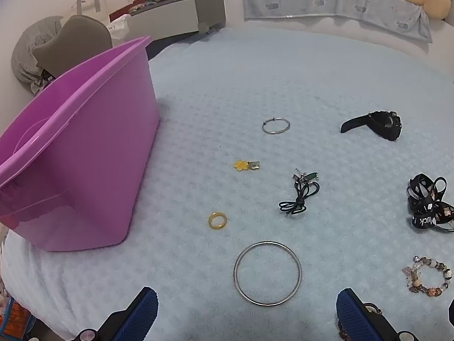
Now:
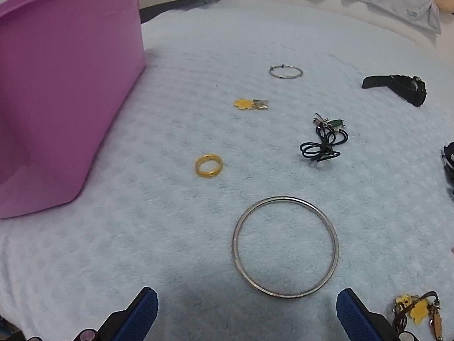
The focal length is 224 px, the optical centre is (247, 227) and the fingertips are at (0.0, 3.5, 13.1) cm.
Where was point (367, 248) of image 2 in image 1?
[323, 274]
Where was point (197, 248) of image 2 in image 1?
[212, 277]
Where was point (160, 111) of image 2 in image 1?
[178, 172]
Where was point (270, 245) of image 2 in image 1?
[257, 274]
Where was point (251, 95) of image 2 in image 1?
[245, 154]
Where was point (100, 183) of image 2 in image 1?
[141, 232]
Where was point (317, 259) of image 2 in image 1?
[287, 282]
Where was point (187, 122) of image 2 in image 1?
[200, 184]
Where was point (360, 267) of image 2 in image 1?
[316, 287]
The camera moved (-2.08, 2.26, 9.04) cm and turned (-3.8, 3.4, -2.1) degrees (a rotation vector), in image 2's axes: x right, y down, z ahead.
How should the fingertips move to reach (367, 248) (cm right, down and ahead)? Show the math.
Match in image 1: (323, 274)
Lens distortion: too large to triangulate
Depth ≈ 14.4 cm
Right of the camera ≈ 8.6 cm
Down from the camera ≈ 1.6 cm
From the fingertips = (right, down, depth) - fingertips = (8.6, 1.6, 14.4) - (0.0, 3.5, 13.1) = (8.6, -1.9, 1.3) cm
Is that point where the fingertips would close? no
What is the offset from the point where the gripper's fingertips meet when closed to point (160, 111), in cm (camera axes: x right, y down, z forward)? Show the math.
Match in image 1: (178, 172)
Lens distortion: too large to triangulate
Depth ≈ 21.2 cm
Right of the camera ≈ -9.7 cm
Down from the camera ≈ -12.8 cm
From the fingertips = (right, down, depth) - fingertips = (-9.7, -12.8, 21.2) - (0.0, 3.5, 13.1) = (-9.7, -16.3, 8.1) cm
Is that point where the fingertips would close? no
